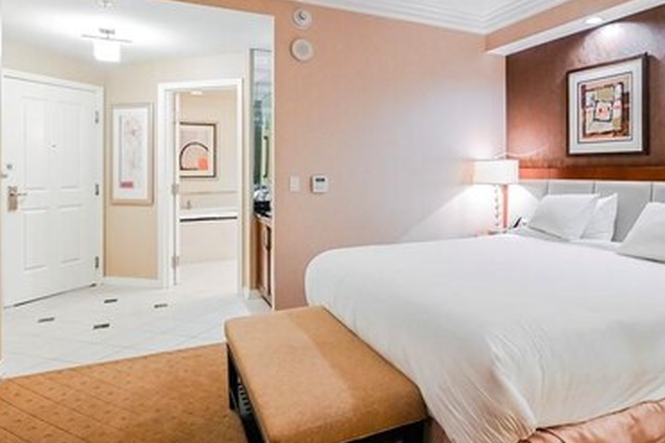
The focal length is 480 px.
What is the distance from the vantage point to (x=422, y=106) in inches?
162

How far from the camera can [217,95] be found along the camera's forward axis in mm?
7851

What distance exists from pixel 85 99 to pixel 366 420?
4.91 m

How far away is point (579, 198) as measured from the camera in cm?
329

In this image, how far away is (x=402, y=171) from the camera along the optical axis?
4.12 m

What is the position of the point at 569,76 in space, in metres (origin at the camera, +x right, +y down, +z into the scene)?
(2.00, -1.22, 3.64)

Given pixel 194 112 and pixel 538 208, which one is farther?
pixel 194 112

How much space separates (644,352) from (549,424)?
468 millimetres

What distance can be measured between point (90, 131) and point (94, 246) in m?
1.20

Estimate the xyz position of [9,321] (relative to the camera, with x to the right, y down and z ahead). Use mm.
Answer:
(-2526, 761, 4557)

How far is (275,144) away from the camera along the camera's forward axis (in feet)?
12.2

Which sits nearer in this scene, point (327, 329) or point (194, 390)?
point (327, 329)

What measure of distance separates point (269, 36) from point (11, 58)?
232 cm

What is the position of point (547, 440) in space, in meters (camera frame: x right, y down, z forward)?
(0.72, 0.72, 1.57)

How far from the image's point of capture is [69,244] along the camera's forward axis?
5394 millimetres

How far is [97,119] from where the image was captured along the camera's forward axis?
548cm

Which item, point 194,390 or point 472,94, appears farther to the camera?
point 472,94

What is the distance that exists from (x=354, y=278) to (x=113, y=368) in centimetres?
188

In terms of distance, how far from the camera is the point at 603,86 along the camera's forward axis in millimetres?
3327

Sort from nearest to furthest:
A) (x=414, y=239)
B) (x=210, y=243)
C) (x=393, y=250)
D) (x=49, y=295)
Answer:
(x=393, y=250) → (x=414, y=239) → (x=49, y=295) → (x=210, y=243)

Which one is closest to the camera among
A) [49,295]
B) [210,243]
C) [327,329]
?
[327,329]

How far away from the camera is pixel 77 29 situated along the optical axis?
13.8ft

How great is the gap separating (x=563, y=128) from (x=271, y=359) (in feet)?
10.1
